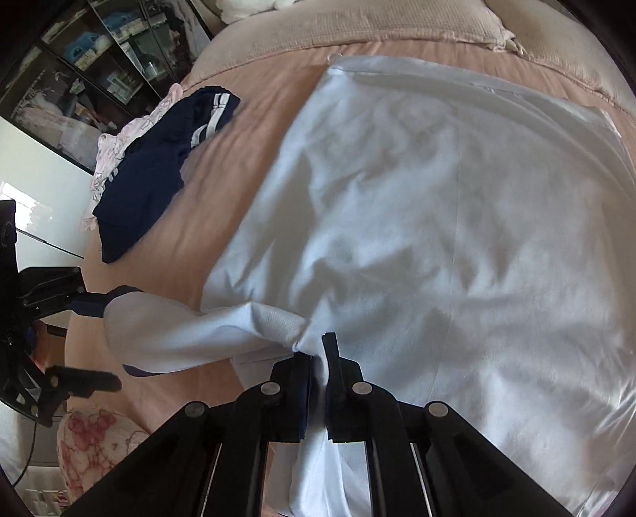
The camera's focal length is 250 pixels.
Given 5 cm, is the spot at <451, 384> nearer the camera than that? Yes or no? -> no
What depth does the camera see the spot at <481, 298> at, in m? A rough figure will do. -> approximately 0.12 m
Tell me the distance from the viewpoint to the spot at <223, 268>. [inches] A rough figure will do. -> approximately 7 in
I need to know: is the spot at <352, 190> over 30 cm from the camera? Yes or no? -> no
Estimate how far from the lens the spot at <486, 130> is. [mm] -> approximately 138 mm
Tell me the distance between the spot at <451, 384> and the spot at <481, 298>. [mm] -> approximately 51 mm
